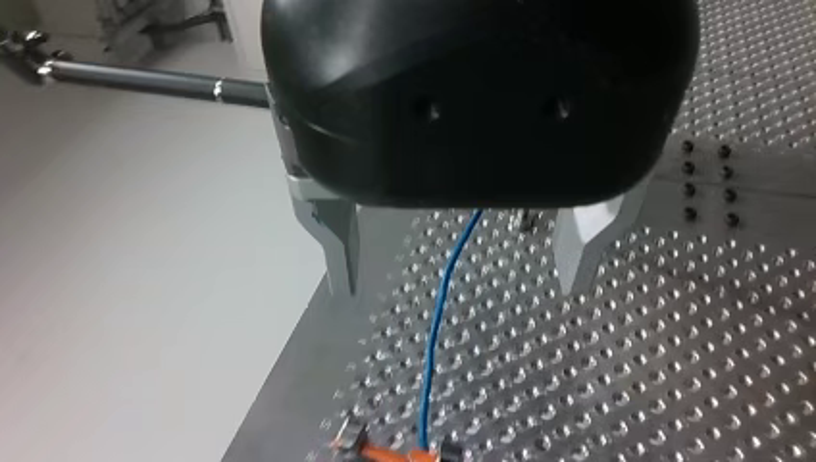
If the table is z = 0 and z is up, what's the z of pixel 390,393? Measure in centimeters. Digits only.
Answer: 0.0
